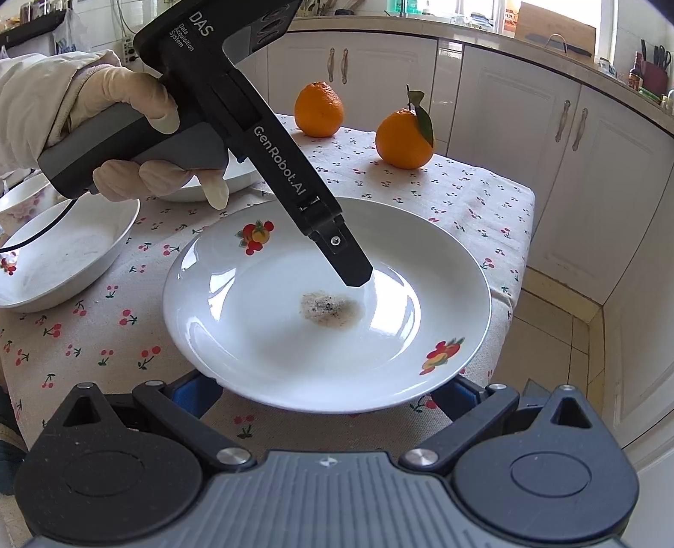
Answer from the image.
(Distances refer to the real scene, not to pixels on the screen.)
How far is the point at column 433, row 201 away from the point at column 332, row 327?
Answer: 24.0 centimeters
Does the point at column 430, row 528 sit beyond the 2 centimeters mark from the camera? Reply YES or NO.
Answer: YES
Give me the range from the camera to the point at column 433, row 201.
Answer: 34.3 centimeters
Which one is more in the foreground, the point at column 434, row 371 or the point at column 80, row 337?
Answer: The point at column 434, row 371
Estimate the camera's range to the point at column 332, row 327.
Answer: 16.1 centimeters
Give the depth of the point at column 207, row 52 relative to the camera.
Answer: 11.3 centimeters
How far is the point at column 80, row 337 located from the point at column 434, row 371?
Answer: 22.2 centimeters
